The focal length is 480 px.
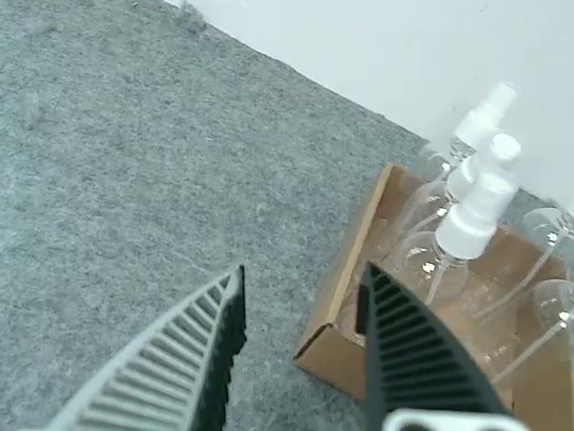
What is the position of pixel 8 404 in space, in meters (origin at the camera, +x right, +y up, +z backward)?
(-0.129, -0.088, -0.227)

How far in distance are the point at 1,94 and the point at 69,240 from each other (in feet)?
0.449

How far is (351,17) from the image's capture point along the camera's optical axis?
0.491 meters

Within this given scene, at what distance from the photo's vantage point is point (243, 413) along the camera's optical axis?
0.271m

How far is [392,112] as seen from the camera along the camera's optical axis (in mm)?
543

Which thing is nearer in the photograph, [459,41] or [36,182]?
[36,182]

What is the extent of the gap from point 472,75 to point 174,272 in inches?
14.29

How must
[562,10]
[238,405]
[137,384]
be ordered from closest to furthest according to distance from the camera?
1. [137,384]
2. [238,405]
3. [562,10]

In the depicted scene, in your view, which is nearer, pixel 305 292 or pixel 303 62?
pixel 305 292

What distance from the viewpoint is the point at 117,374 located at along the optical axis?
0.090 meters

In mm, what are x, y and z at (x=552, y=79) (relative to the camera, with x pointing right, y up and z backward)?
(256, 131, -464)

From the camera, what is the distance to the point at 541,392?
32.0 cm

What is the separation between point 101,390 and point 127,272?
8.52 inches

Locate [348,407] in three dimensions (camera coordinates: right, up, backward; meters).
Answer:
(0.037, -0.114, -0.286)

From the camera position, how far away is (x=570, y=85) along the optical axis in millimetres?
462

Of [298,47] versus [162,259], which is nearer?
[162,259]

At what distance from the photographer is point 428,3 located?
1.503 feet

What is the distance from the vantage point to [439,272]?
0.868 feet

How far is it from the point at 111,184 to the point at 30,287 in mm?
91

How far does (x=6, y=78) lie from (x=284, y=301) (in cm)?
26.1

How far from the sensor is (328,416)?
10.90 inches

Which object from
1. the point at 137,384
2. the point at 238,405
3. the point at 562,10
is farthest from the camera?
the point at 562,10

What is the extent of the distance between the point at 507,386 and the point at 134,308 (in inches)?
10.31
